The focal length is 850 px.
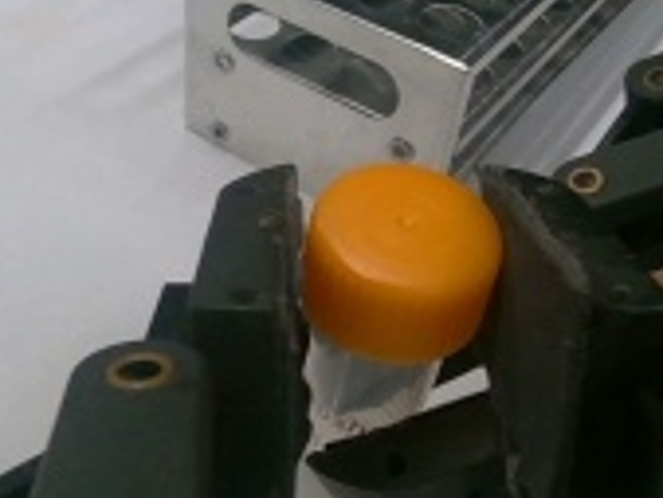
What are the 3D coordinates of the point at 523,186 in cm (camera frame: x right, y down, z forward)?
(2.2, -0.7, 10.0)

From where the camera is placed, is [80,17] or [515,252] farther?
[80,17]

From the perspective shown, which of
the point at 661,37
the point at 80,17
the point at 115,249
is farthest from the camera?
the point at 661,37

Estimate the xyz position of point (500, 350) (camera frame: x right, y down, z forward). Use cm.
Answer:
(1.9, 1.1, 9.7)

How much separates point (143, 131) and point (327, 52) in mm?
82

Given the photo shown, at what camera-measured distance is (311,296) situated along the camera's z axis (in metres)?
0.097

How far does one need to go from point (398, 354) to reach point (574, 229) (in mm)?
24

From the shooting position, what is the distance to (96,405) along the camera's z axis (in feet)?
0.220

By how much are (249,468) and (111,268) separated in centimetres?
19.5

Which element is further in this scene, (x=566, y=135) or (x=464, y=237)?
(x=566, y=135)

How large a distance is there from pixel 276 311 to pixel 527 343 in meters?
0.028

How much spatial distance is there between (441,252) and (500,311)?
0.033ft

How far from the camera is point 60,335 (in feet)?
0.804

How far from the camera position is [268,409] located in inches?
3.09

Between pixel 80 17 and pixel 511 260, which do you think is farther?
pixel 80 17

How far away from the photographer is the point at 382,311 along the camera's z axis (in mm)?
93

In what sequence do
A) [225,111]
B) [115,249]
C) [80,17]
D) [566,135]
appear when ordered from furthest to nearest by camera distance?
[80,17], [566,135], [225,111], [115,249]

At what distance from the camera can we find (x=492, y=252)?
9.8 cm

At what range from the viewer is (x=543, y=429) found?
8.4 centimetres

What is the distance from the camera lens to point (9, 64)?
333mm

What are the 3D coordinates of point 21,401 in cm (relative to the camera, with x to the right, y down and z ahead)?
(-8.4, 4.1, 22.8)

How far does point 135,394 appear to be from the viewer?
68 millimetres
